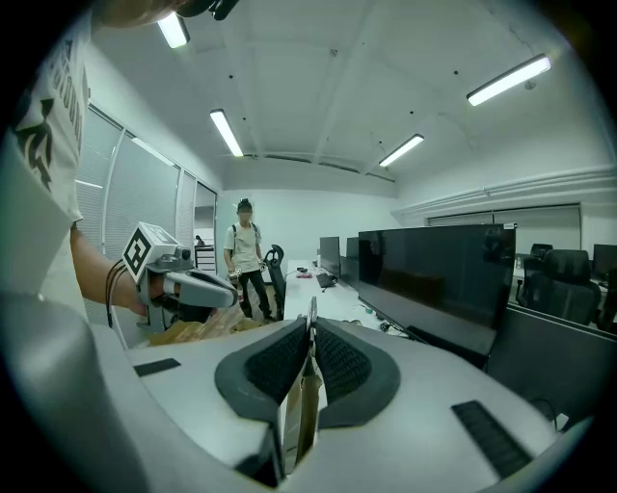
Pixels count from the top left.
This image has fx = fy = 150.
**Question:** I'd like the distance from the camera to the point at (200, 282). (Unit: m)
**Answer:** 0.17 metres

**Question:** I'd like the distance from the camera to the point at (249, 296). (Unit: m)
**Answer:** 2.91 metres

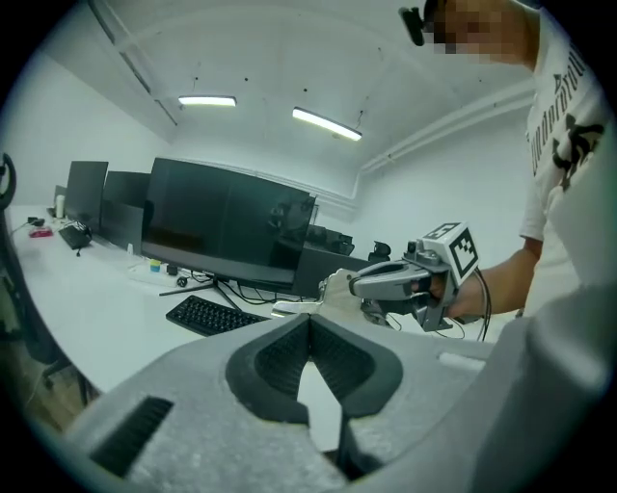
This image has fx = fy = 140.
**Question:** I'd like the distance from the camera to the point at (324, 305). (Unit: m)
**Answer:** 0.18 metres

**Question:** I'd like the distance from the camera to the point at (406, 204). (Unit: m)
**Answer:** 2.23 metres

